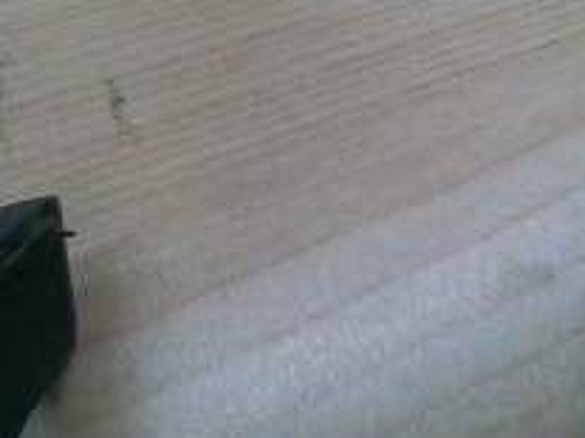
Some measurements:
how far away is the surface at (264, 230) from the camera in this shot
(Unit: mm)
around 104 mm
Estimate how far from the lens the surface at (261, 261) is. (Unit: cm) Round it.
around 10 cm
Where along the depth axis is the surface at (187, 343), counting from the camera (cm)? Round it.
around 10 cm
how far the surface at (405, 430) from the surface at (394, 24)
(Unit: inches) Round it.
around 3 in
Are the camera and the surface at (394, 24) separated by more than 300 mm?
no
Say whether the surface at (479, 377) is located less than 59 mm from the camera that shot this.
no
